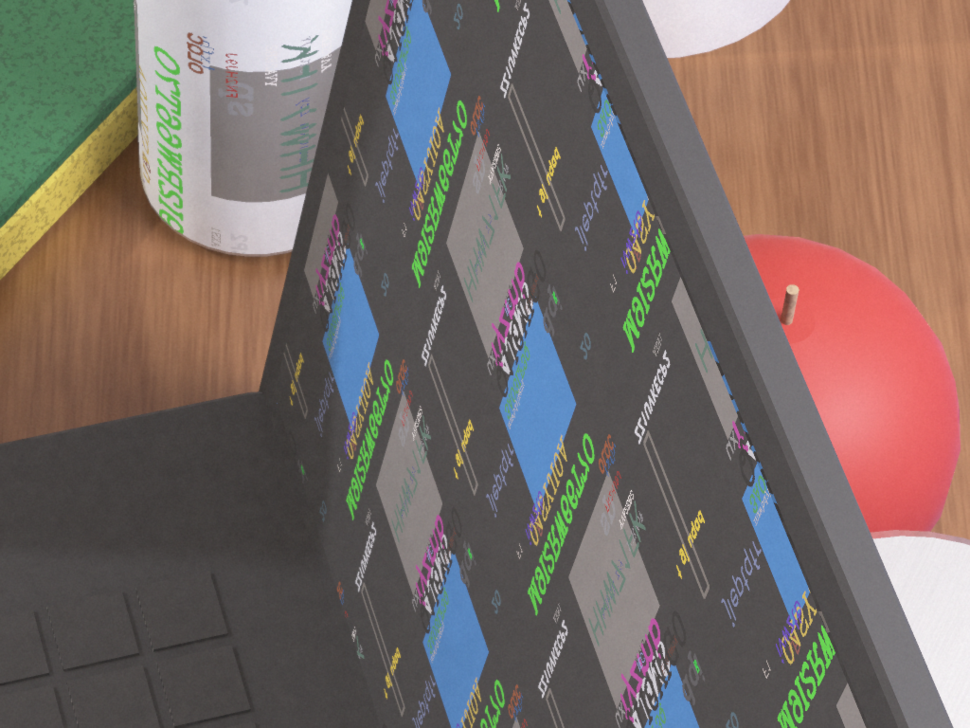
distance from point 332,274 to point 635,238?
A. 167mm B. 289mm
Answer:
A
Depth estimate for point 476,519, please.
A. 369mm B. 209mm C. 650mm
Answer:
C
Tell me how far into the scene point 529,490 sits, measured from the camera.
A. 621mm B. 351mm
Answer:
A
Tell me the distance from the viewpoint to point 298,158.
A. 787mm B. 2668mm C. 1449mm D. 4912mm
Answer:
A
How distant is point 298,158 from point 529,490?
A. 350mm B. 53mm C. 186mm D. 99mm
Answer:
C
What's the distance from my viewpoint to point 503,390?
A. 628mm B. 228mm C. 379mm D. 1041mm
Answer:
A
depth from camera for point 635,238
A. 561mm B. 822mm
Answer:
A
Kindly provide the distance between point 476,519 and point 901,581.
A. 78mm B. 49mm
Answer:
A
